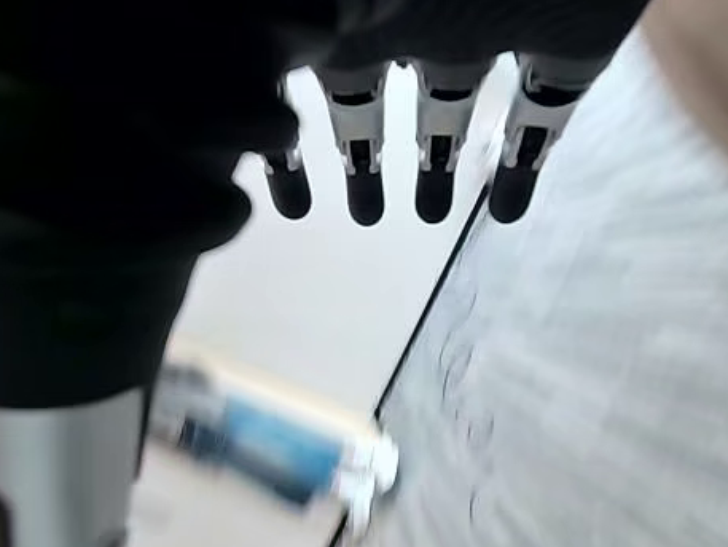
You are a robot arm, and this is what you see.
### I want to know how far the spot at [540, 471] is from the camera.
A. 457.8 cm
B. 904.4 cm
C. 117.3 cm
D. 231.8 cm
C. 117.3 cm

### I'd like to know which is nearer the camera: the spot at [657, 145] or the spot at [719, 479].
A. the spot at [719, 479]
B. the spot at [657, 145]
A. the spot at [719, 479]

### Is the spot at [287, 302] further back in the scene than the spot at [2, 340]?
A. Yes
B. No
A. Yes

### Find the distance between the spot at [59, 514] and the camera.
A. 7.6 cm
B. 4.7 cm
A. 7.6 cm

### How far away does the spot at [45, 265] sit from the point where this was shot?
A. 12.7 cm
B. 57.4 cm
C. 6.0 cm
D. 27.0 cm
C. 6.0 cm

